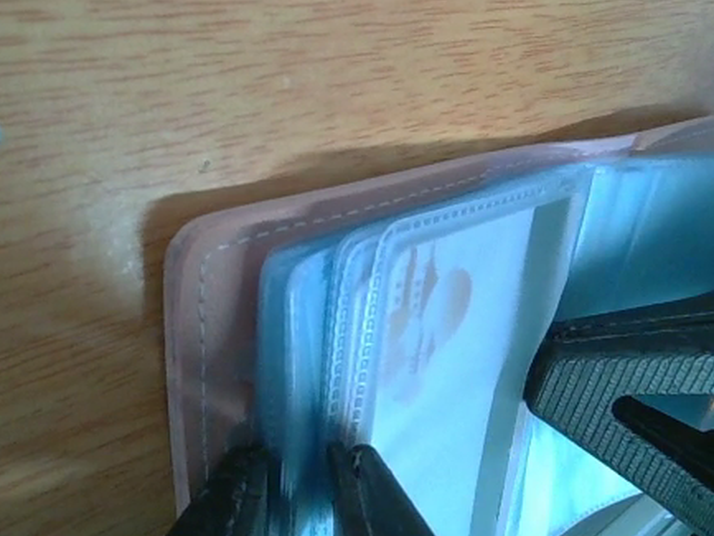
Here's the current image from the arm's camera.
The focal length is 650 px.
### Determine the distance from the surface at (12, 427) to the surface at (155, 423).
1.9 cm

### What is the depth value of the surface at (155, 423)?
8.4 cm

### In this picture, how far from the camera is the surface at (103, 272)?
7.2 cm

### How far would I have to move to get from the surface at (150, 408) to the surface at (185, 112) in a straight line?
3.8 cm

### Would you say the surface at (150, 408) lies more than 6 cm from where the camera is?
yes

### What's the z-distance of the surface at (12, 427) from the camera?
7.1 cm

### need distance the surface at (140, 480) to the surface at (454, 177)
6.5 cm

